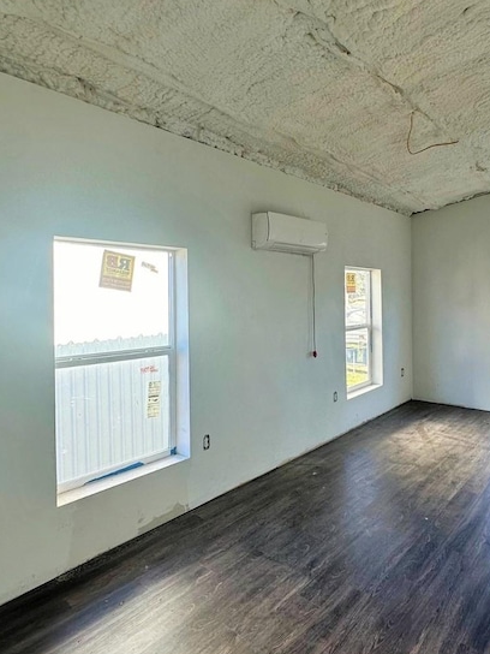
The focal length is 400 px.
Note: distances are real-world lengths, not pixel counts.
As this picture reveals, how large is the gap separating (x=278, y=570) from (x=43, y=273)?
80.6 inches

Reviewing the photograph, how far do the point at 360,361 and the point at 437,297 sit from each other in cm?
154

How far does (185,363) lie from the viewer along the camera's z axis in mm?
2969

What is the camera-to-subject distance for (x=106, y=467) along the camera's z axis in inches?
107

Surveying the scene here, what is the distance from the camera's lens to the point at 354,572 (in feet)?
7.42

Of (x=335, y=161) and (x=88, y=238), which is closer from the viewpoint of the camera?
(x=88, y=238)

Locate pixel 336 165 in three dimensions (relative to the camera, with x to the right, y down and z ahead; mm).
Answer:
(846, -1478, 3490)

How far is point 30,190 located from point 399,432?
4103 mm

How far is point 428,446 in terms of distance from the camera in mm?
4006

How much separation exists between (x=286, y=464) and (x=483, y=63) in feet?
11.1

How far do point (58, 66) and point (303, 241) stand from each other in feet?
6.77

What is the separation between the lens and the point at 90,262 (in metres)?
2.59

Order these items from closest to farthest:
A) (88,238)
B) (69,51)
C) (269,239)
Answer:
(69,51) → (88,238) → (269,239)

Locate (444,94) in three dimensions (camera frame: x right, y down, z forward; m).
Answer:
(1.36, -1.59, 2.49)

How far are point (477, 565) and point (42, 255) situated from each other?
2915mm

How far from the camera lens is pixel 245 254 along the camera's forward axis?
128 inches

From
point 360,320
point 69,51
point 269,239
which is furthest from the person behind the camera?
point 360,320

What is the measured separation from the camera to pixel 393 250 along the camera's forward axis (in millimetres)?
5142

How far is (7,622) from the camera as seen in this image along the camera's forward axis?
2.15m

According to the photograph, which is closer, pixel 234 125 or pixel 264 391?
pixel 234 125

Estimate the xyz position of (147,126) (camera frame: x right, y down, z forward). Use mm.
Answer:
(-606, -1292, 2601)

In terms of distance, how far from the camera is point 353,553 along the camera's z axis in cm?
243

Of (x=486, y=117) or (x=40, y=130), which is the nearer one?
(x=40, y=130)
